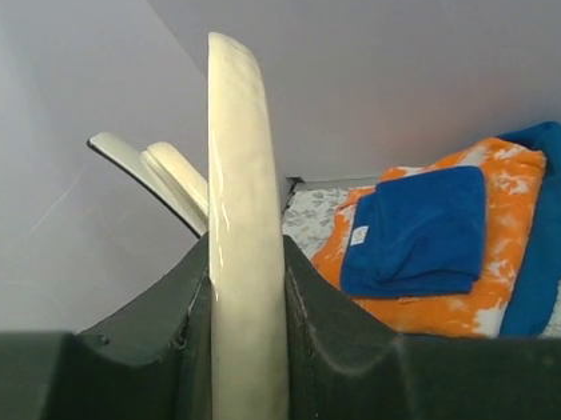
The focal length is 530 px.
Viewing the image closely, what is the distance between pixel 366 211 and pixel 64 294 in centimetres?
39.0

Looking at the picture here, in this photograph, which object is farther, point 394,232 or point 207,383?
point 394,232

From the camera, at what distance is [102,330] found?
0.08 metres

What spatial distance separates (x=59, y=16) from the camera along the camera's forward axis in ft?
2.01

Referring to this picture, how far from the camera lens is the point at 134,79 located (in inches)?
27.61

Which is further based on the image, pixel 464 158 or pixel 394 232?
pixel 464 158

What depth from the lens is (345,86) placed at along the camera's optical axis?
0.73 metres

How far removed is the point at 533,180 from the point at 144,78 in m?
0.52

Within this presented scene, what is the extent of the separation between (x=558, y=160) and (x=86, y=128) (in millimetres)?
567

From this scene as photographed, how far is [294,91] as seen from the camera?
77.9cm

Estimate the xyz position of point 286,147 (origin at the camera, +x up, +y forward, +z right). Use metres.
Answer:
(0.107, 0.889, 0.010)

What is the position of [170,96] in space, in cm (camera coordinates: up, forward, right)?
(16.7, 75.4, -16.2)

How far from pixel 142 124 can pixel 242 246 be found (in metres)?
0.64

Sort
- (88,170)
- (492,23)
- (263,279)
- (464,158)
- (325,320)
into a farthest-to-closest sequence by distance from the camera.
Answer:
(464,158), (88,170), (492,23), (263,279), (325,320)

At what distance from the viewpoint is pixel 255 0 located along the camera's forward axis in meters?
0.67

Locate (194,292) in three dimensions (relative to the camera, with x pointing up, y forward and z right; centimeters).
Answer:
(-1.5, 9.5, -1.6)

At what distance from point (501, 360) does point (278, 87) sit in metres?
0.78

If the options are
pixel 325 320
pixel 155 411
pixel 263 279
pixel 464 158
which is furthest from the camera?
pixel 464 158

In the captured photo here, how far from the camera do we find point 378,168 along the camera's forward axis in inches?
33.25

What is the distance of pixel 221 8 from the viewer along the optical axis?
2.304 feet

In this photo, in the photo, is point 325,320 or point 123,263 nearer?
point 325,320

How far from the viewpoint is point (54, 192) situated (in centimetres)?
60.3

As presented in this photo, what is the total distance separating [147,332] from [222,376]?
0.096 ft
